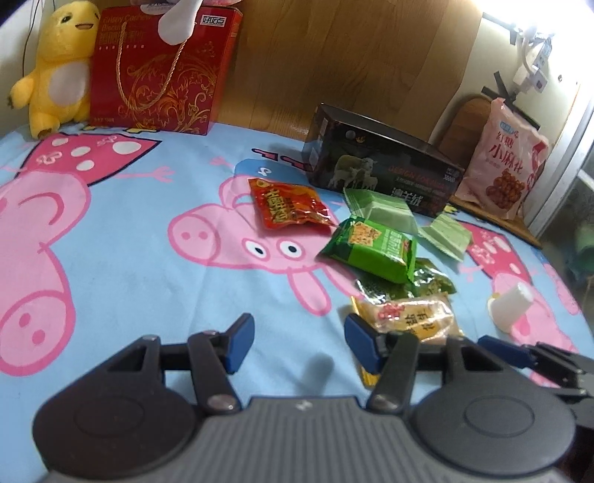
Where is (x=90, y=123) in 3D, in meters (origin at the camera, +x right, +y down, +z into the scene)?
(-0.343, -0.213, 0.307)

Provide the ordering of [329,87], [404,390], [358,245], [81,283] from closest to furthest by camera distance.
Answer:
[404,390] → [81,283] → [358,245] → [329,87]

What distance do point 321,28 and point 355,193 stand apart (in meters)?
0.315

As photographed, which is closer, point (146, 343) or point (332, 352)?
point (146, 343)

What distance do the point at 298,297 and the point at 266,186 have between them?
13.9 centimetres

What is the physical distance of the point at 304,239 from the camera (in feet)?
0.798

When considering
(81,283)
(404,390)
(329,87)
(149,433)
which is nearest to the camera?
(149,433)

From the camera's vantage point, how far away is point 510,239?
1.443 ft

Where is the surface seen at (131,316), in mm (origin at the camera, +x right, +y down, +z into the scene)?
(-105, 37, 142)

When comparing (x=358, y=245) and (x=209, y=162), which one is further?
(x=209, y=162)

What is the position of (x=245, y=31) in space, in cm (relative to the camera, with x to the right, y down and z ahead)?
(-10.0, -38.4, 35.0)

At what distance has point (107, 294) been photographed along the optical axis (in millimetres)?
144

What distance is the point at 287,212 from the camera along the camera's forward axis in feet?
0.816

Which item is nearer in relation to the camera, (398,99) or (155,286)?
(155,286)

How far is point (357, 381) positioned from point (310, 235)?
13.5 centimetres

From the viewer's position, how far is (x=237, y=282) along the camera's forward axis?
18.6 cm

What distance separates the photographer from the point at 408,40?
35.5 centimetres

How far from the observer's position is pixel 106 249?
0.550 ft

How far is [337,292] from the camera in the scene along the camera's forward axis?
208 mm

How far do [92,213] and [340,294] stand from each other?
0.222 m

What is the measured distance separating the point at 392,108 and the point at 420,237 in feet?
0.994

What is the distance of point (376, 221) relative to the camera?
0.295m

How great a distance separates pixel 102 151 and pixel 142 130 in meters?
0.093
